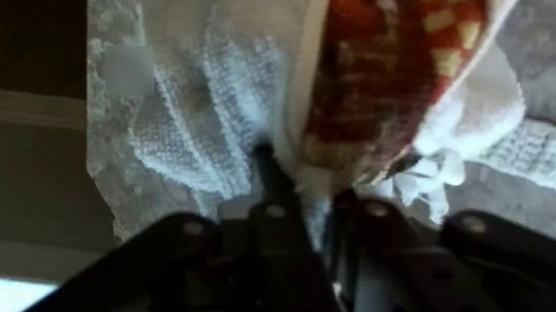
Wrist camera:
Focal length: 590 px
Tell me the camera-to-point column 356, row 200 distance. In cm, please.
The depth is 14.1 cm.

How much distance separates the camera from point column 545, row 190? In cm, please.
Roughly 48.3 cm.

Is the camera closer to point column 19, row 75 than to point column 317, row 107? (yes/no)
No.

